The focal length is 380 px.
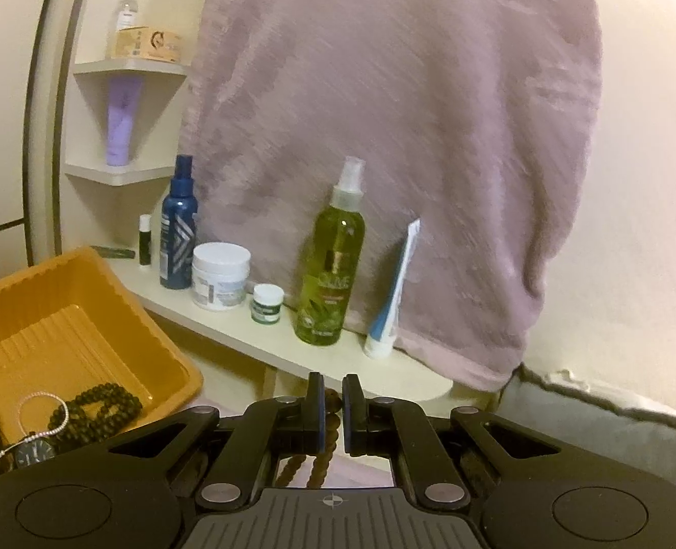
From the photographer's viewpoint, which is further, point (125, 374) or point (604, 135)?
point (125, 374)

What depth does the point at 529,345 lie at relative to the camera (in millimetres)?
377

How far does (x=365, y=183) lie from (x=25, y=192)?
1.932 feet

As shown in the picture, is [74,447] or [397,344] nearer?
[74,447]

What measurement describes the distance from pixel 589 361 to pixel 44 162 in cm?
82.6

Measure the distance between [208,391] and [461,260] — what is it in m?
0.311

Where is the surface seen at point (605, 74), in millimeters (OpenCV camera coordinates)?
(270, -205, 275)

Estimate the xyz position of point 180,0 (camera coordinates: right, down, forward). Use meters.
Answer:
(-0.191, -0.343, 0.354)

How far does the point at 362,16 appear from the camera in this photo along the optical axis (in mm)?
299

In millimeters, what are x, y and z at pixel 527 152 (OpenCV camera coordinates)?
(166, -109, 295)

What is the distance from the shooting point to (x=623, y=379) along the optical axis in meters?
0.357

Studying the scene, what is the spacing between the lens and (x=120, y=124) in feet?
1.225

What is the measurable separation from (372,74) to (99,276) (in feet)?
1.119

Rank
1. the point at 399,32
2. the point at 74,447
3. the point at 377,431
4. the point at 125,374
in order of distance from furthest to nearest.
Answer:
1. the point at 125,374
2. the point at 399,32
3. the point at 74,447
4. the point at 377,431

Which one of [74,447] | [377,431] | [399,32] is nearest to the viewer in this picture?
[377,431]

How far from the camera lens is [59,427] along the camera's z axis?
25.3 cm

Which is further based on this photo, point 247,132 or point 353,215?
point 247,132

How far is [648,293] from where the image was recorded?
1.075ft

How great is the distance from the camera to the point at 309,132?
0.355 m

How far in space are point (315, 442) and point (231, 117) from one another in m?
0.373

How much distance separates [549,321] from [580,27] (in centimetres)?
30.5

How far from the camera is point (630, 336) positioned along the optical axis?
34.6 centimetres

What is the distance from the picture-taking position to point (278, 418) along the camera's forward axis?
88 mm
